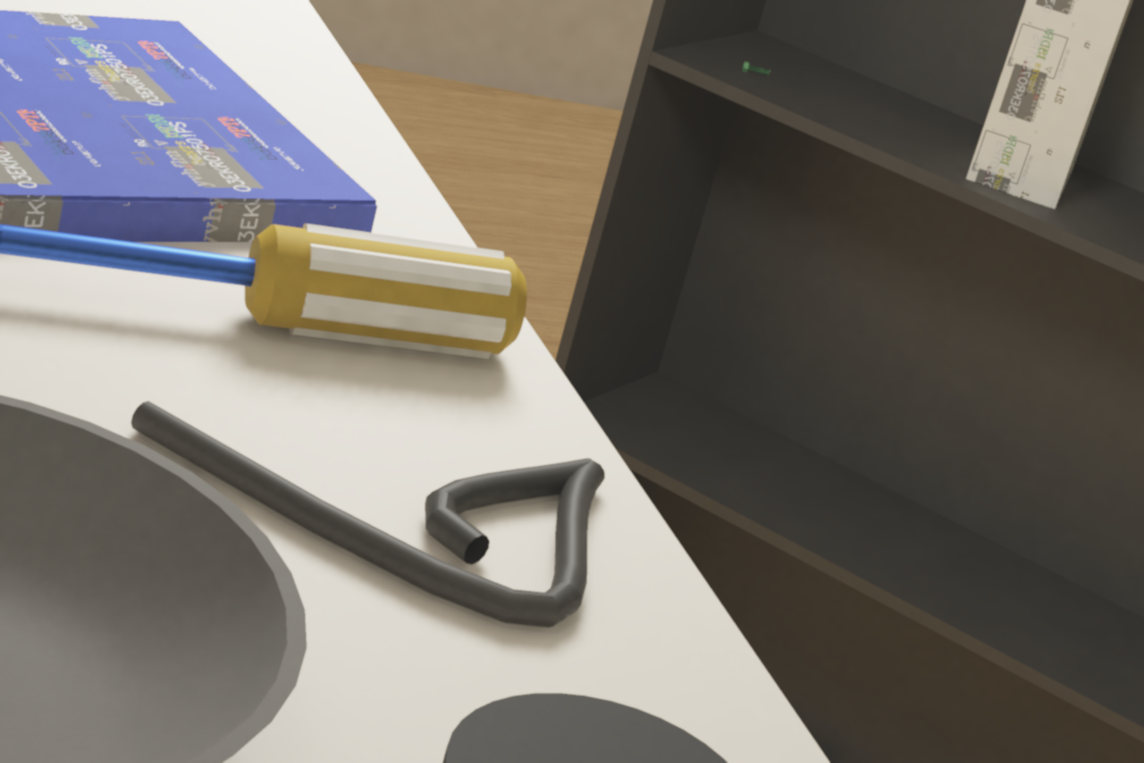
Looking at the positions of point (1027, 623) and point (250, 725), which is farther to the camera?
point (1027, 623)

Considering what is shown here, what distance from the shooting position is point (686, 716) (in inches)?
15.82

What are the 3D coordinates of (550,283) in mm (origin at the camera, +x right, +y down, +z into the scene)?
(-25, -117, 2810)

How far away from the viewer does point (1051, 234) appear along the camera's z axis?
59.24 inches

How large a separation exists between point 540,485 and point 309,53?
261 millimetres

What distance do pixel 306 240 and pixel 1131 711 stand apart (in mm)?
1177

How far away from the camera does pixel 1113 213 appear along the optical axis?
1562 mm

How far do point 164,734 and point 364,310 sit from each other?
165 mm

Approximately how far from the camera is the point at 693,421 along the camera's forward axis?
180.8 centimetres

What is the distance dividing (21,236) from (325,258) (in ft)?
0.204

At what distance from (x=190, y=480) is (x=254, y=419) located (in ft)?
0.249

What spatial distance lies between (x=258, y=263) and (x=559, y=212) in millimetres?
2558

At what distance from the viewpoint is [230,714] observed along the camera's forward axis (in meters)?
0.339

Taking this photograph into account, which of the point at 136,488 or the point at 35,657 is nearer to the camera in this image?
the point at 35,657

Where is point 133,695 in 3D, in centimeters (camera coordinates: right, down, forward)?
(-6.7, 4.8, 35.7)

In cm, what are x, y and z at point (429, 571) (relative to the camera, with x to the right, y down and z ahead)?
(-2.5, 3.4, 41.4)

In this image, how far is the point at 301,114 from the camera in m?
0.630

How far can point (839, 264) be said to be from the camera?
1767 millimetres

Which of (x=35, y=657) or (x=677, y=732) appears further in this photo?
(x=35, y=657)

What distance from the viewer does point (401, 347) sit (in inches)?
19.95

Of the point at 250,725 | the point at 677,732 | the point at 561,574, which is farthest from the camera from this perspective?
the point at 561,574

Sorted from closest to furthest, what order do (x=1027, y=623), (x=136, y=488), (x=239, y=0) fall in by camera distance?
(x=136, y=488), (x=239, y=0), (x=1027, y=623)

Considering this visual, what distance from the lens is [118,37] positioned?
2.025 ft
